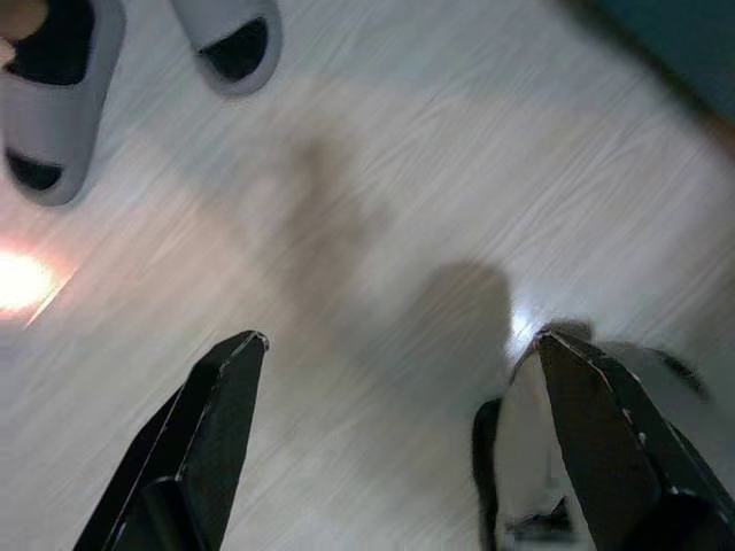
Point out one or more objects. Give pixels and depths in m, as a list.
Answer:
- pale wood floor (380, 172): 0.512 m

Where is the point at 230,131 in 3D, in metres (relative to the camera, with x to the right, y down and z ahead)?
(-0.164, -0.161, 0.530)

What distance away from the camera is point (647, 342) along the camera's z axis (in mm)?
496

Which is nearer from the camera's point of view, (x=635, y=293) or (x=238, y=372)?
(x=238, y=372)

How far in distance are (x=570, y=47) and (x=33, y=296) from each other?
67.4 centimetres

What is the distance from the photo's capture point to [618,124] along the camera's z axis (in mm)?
483

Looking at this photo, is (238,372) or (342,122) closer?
(238,372)

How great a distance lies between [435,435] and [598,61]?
43.6 cm

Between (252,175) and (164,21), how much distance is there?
0.211 metres

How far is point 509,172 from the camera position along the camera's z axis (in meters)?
0.496

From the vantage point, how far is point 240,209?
528 millimetres

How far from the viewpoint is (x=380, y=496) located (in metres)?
0.516

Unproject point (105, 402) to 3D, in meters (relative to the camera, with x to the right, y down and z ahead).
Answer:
(-0.319, 0.154, 0.546)

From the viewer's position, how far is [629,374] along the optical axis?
85 mm

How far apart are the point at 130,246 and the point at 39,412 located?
0.236 m

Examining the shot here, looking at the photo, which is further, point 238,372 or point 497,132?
point 497,132

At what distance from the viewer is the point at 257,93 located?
528 mm

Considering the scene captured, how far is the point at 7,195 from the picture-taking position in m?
0.557
